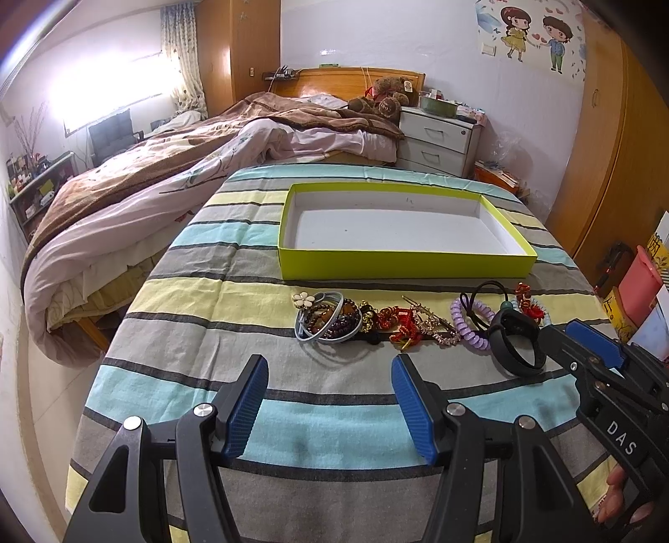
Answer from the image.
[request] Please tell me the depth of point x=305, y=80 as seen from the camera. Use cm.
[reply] approx. 163.2 cm
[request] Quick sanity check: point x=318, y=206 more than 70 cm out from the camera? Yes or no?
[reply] no
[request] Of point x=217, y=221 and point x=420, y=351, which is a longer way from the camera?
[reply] point x=217, y=221
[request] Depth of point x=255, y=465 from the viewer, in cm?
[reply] approx. 12.0 cm
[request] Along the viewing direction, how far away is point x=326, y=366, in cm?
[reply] approx. 17.2 cm
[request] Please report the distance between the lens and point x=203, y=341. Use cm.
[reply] approx. 17.8 cm
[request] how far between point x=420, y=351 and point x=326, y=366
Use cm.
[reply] approx. 7.1 cm
